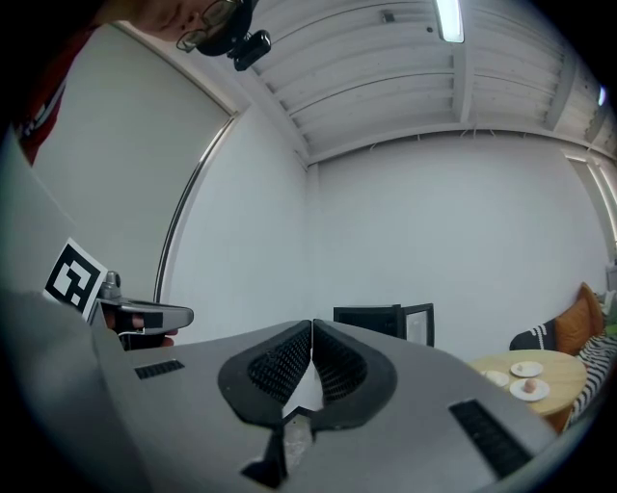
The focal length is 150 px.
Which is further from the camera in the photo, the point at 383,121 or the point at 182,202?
the point at 383,121

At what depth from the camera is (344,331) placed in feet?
0.286

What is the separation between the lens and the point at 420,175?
1.148 meters

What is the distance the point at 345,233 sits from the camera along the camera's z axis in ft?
4.555

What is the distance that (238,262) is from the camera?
0.796 m

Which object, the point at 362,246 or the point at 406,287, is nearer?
the point at 406,287

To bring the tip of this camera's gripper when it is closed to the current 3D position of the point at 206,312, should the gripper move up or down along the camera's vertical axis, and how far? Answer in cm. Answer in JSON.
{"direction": "down", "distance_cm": 25.5}

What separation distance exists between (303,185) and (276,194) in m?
0.637

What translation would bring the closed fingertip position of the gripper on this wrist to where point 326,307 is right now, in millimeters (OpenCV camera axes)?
(159, 498, 1181)

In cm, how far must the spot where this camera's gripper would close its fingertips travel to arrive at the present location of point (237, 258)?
80.2

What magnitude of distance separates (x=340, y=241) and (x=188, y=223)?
1208mm

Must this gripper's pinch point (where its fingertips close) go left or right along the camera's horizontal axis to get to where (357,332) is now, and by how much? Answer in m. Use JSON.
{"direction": "right", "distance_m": 0.038}

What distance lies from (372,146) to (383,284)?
159.9 centimetres

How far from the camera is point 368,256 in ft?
4.037

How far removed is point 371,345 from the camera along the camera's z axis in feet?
0.223

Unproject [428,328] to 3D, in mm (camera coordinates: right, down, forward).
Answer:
(841, 571, 778)

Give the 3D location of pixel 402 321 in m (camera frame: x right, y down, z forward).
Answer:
(0.494, 0.389, 0.650)

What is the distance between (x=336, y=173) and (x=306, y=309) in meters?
1.570

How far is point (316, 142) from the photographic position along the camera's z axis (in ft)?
5.339

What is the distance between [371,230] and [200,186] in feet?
4.351

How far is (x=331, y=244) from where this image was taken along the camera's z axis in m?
1.435

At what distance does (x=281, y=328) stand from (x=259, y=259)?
92.1cm

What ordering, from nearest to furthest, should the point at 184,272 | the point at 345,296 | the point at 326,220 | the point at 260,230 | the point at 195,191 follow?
the point at 184,272 < the point at 195,191 < the point at 260,230 < the point at 345,296 < the point at 326,220

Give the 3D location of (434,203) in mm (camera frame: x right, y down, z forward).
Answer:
(1123, -407, 1041)

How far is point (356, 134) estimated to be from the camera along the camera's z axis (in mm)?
1405

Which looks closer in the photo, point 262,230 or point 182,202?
point 182,202

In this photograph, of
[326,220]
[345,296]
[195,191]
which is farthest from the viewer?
[326,220]
